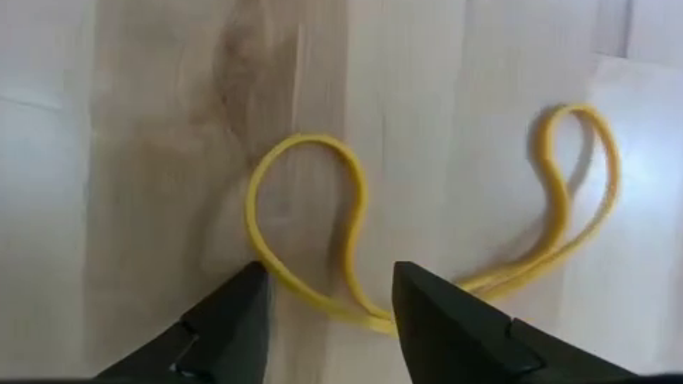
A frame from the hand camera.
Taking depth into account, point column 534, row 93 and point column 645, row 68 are 4.3 centimeters apart.
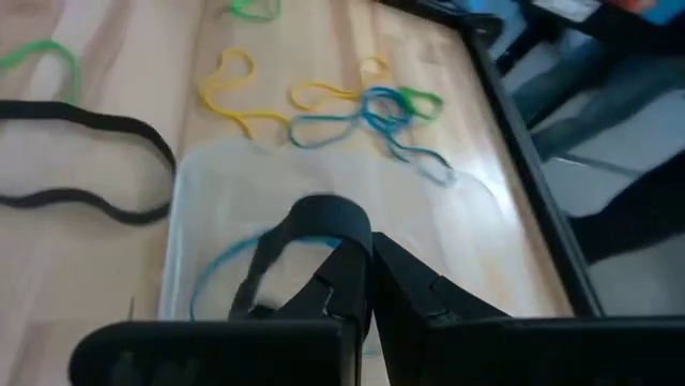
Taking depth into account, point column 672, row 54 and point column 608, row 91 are 25.5 centimeters apart.
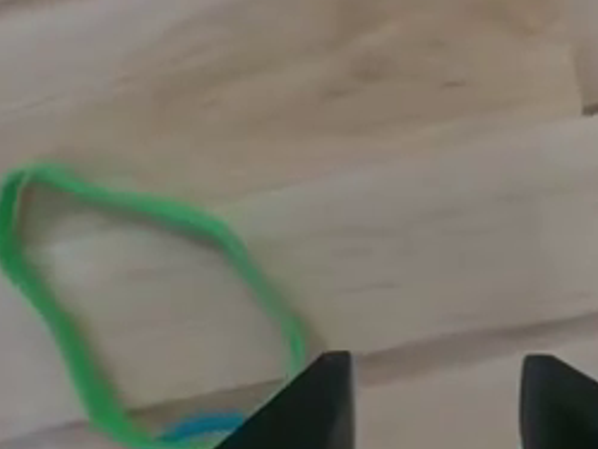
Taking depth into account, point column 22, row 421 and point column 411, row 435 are 8.2 centimeters apart.
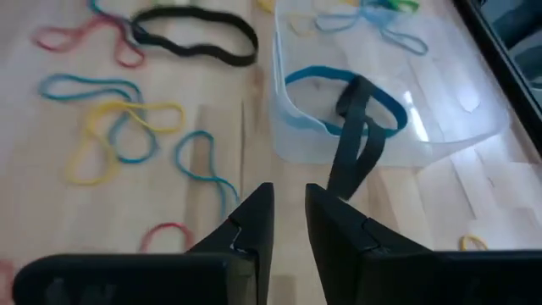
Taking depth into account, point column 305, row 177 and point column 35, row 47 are 29.1 centimeters apart.
